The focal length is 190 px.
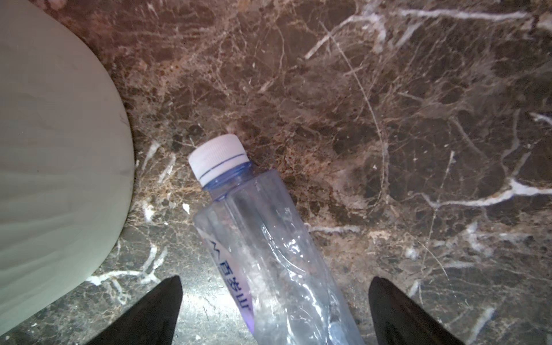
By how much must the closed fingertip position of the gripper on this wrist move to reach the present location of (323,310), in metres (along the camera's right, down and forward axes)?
(0.025, 0.010, 0.001)

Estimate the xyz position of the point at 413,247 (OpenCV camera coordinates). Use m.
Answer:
(0.100, 0.046, 0.139)

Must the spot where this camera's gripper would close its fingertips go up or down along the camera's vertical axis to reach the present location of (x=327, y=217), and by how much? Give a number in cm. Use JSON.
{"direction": "up", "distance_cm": 2.3}

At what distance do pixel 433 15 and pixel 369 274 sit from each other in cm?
17.3

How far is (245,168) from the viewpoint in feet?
0.349

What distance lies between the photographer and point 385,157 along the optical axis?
0.137m

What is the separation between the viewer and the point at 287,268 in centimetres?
9.3

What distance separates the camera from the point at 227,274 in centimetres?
9.4

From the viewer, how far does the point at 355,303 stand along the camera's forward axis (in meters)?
0.143

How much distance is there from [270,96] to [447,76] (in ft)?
0.399

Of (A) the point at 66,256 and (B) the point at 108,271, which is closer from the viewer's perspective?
(A) the point at 66,256

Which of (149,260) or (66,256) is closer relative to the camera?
(66,256)

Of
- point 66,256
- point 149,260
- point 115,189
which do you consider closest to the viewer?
point 66,256

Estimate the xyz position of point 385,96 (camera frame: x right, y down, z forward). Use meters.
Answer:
(0.079, -0.054, 0.135)

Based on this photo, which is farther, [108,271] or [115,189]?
[108,271]

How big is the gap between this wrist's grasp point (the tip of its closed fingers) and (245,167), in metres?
0.059

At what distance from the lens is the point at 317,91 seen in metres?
0.138

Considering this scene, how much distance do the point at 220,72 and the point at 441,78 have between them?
0.155m

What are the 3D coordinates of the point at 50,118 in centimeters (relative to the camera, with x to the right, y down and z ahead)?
(-10.7, -2.7, 9.3)

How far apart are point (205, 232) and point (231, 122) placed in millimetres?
79

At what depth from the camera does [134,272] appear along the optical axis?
0.154m

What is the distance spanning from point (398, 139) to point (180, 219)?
6.65 inches

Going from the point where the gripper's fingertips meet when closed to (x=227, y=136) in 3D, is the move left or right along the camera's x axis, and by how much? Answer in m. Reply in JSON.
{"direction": "left", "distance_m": 0.025}

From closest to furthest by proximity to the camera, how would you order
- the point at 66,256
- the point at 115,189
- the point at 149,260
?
1. the point at 66,256
2. the point at 115,189
3. the point at 149,260

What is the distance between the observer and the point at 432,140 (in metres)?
0.134

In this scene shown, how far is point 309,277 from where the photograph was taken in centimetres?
9.5

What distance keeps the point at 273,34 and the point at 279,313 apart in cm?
16.3
